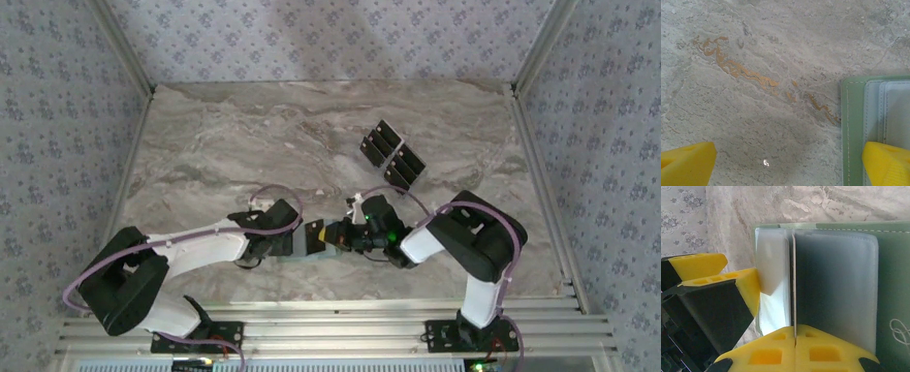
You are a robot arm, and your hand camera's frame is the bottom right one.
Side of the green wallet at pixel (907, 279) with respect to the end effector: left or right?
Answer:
Right.
